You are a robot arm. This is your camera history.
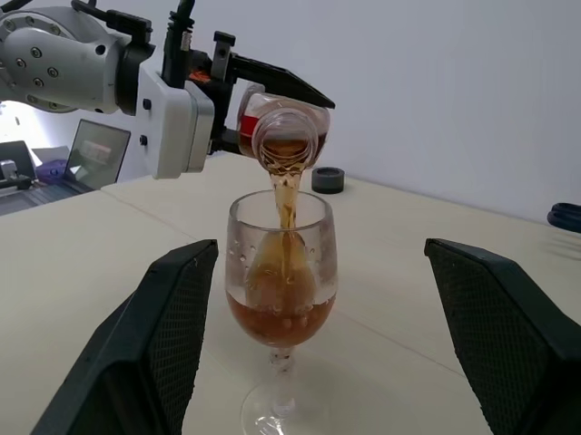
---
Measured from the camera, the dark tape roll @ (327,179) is 0.684 m away.
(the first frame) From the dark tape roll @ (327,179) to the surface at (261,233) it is 0.503 m.
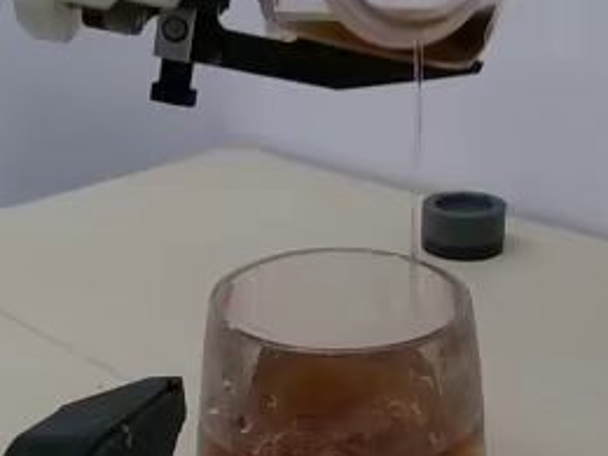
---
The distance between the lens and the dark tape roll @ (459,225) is 0.682 m.
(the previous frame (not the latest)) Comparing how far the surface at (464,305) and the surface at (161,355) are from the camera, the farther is the surface at (464,305).
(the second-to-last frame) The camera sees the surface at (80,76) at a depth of 0.221 m.
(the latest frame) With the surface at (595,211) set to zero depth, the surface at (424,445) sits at -0.504 m.
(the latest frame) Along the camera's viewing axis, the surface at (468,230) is 0.683 m out.
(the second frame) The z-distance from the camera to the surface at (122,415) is 0.086 m.
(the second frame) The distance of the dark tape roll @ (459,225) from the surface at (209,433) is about 0.491 m.
